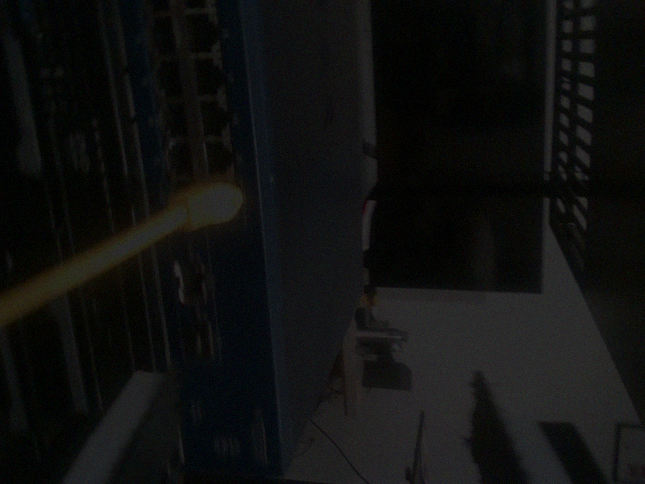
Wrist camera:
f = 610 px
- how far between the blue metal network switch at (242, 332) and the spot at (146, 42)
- Approximately 10.7 centimetres
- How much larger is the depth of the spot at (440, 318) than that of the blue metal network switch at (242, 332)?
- Approximately 204.9 centimetres
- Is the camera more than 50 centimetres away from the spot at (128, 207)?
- No
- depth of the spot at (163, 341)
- Approximately 23.8 centimetres
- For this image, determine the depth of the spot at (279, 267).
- Approximately 23.6 centimetres
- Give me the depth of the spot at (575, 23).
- Approximately 44.6 centimetres
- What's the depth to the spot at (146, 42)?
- Approximately 20.6 centimetres
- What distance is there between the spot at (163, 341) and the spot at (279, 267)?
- Approximately 5.3 centimetres
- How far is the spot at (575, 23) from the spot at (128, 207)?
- Approximately 36.6 centimetres
